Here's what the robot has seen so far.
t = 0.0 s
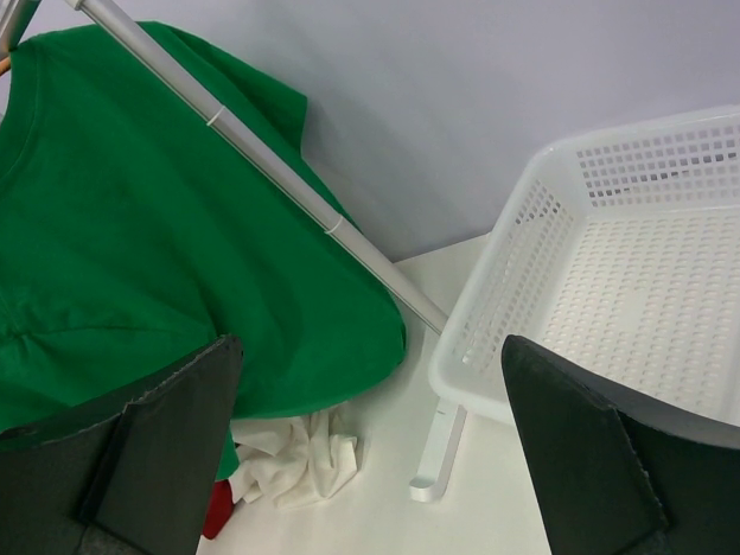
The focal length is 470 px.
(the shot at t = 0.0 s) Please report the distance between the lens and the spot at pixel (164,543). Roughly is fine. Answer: 95 millimeters
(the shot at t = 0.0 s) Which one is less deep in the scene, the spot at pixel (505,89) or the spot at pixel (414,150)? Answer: the spot at pixel (505,89)
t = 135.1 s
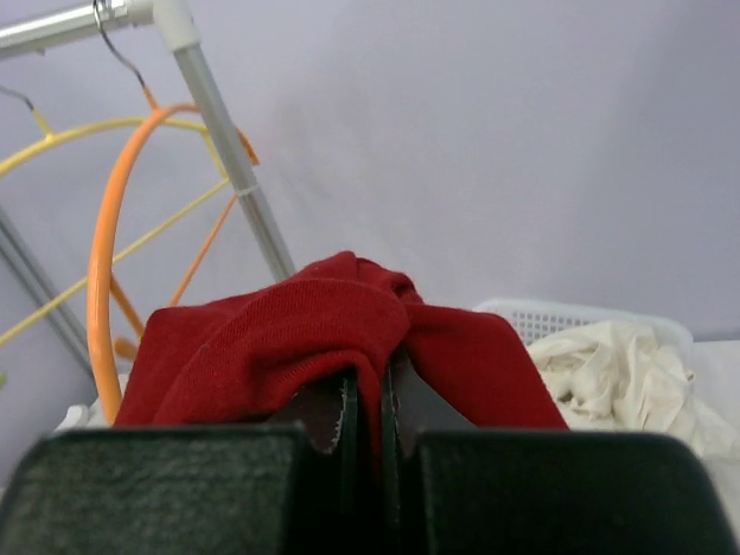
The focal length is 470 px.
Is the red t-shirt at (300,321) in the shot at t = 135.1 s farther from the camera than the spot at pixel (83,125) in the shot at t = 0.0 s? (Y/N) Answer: N
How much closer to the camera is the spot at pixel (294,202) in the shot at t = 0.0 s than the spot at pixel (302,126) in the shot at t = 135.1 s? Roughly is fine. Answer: 149 millimeters
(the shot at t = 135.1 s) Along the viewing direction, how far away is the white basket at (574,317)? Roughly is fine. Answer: 607 millimeters
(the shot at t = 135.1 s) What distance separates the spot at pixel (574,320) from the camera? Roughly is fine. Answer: 607 millimeters
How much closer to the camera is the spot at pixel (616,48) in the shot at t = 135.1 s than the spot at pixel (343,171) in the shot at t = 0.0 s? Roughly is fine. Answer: 208 millimeters
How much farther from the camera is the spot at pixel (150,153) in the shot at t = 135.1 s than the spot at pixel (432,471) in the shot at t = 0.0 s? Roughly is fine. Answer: 151 millimeters
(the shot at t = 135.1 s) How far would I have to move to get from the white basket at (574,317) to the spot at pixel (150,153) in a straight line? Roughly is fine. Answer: 614 millimeters
